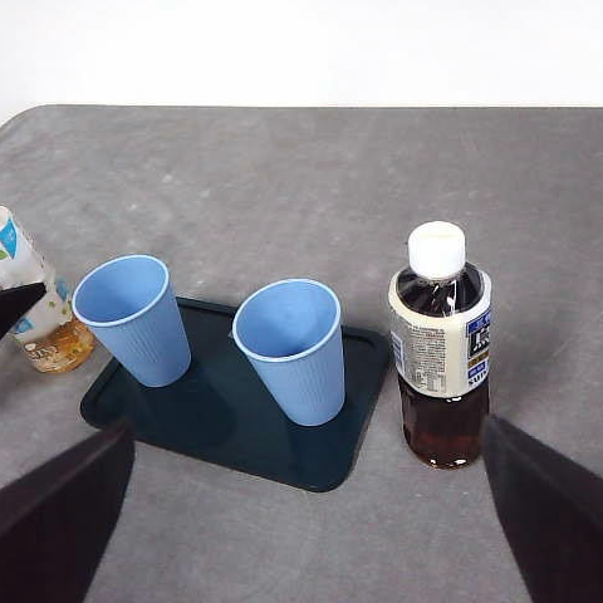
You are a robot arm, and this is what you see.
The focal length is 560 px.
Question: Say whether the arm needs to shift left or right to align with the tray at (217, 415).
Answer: Left

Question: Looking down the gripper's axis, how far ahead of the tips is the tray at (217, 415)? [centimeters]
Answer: Around 32.2 centimetres

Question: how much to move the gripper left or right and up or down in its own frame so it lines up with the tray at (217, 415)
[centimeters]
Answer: 7.9 centimetres left, 20.2 centimetres down

